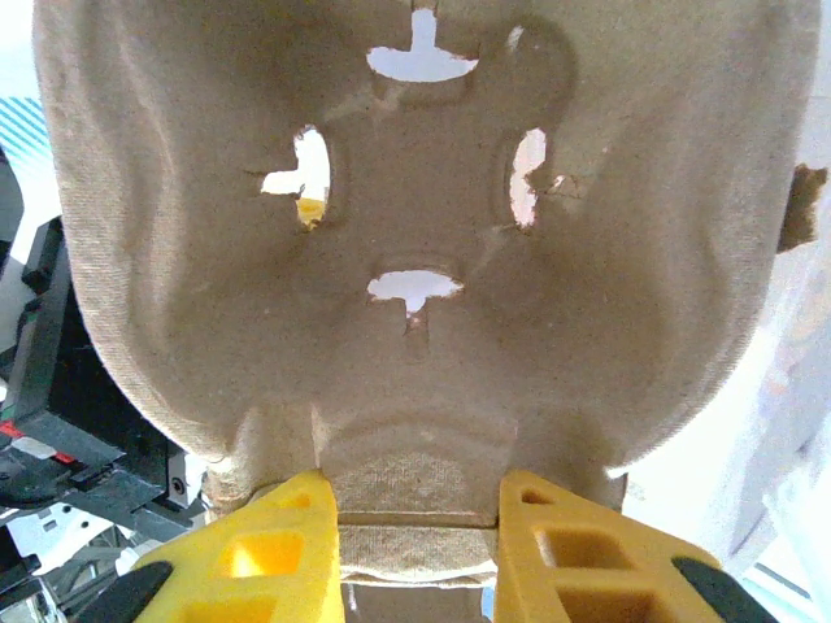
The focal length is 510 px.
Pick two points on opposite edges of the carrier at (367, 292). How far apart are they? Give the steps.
True size ~ 10.6 cm
Endpoints: (77, 292), (765, 292)
Size in pixels = 765 - 77 = 688 px
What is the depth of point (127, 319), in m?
0.080
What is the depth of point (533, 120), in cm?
10.3
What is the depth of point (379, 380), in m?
0.095
